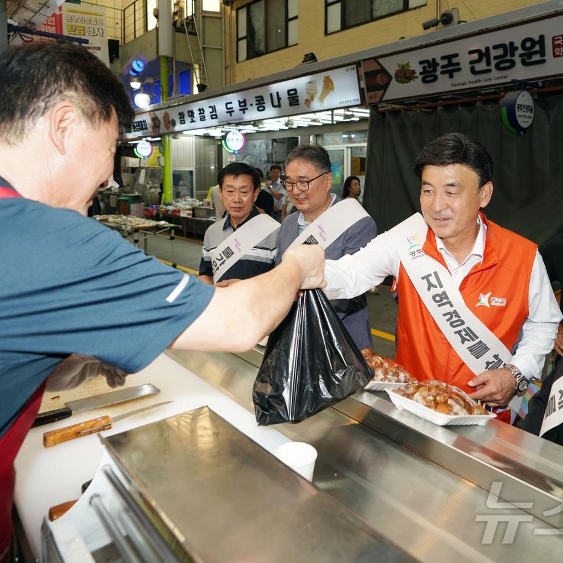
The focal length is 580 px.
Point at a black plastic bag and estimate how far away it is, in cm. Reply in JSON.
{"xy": [307, 364], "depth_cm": 116.1}
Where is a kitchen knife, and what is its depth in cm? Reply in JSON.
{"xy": [91, 426], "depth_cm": 124.1}
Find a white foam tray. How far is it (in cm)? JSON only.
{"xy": [436, 415], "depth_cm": 114.1}
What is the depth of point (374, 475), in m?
1.09
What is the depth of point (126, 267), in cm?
79.7
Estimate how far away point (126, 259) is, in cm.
79.9
